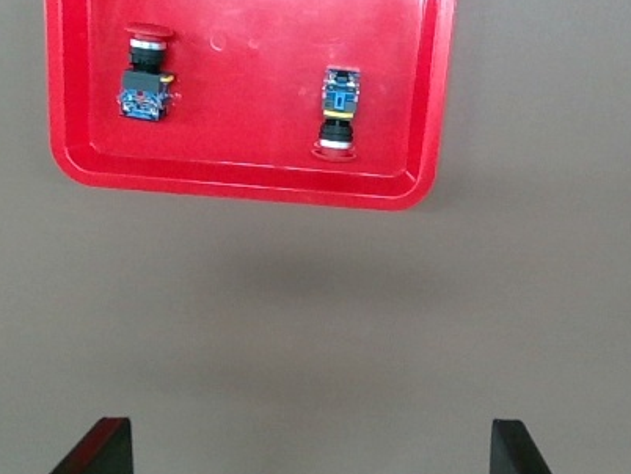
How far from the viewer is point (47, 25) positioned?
49.7 centimetres

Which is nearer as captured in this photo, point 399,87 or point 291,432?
point 399,87

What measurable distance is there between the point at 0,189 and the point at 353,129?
0.329 meters

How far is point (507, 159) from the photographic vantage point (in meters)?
0.542

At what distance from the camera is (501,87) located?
0.524 metres

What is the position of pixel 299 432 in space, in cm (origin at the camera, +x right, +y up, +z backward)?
(-1.6, -20.0, -63.7)

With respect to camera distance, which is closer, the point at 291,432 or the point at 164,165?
the point at 164,165

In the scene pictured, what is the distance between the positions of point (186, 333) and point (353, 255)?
183 mm

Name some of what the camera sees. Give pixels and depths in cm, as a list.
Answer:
- red tray (255, 25): 51.7 cm

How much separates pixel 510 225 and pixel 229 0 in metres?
0.323

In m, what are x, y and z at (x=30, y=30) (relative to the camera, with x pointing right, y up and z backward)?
(-0.245, 0.178, -0.527)

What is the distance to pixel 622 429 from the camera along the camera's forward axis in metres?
0.622

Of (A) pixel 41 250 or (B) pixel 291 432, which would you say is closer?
(A) pixel 41 250

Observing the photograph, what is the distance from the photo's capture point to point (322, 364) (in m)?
0.612

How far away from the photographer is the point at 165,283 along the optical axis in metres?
0.593

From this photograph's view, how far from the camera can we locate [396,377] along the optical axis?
2.013 ft

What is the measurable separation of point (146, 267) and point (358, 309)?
0.675 ft

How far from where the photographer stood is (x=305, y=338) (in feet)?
1.984
